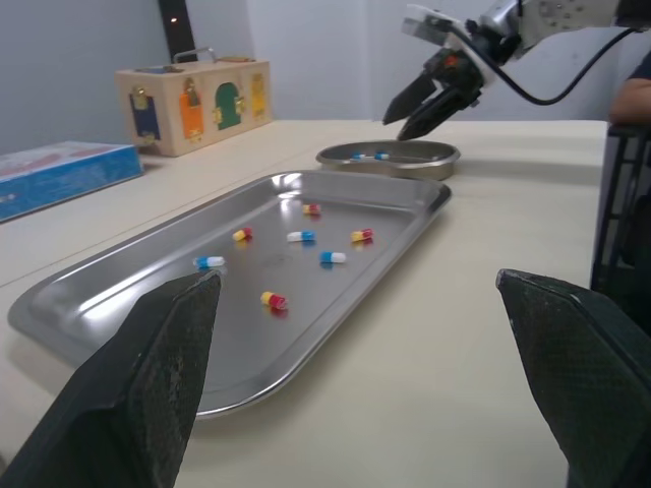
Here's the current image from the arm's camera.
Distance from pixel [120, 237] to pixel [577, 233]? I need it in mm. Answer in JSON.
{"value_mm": 403}
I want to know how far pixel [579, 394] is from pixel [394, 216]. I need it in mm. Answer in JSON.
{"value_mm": 296}
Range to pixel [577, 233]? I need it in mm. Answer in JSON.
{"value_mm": 299}
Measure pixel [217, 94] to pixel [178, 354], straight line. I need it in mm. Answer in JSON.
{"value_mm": 753}
